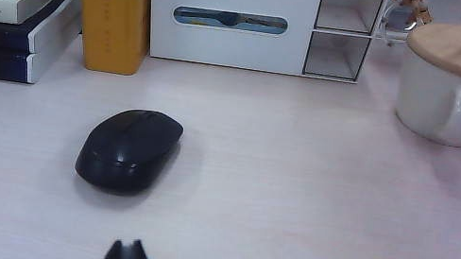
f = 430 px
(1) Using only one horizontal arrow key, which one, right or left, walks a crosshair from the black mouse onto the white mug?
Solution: Right
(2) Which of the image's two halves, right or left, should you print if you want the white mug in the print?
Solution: Right
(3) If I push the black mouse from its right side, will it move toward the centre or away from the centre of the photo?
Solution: Away from the centre
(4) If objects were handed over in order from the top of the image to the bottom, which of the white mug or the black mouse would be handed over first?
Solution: The white mug
